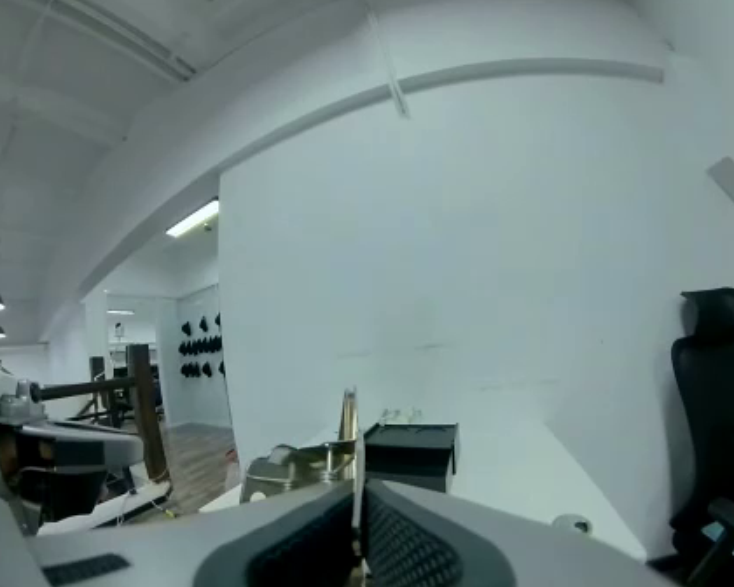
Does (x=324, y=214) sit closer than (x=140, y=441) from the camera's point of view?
No

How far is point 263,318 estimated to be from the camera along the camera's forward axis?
1.170 metres

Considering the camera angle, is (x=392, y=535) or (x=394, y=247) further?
(x=394, y=247)

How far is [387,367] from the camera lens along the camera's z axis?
92.7 cm

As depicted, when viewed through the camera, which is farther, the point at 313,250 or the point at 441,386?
the point at 313,250

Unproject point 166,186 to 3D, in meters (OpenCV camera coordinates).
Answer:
(-1.397, -0.829, 1.622)

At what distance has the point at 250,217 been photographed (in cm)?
129.4

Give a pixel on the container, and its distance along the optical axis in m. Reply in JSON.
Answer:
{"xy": [411, 449], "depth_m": 0.540}

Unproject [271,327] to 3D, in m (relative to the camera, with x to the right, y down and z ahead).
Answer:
(-0.429, 0.144, 1.143)

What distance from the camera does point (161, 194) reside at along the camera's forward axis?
1.633 metres

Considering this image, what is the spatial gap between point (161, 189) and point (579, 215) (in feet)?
7.901

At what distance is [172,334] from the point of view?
4.404 m

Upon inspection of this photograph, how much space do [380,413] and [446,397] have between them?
0.833 ft

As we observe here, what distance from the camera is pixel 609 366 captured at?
66.4 cm

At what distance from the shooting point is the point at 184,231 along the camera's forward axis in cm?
360.8

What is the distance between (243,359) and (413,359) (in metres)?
0.822

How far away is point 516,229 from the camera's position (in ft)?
2.785

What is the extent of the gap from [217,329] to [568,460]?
4.762 meters
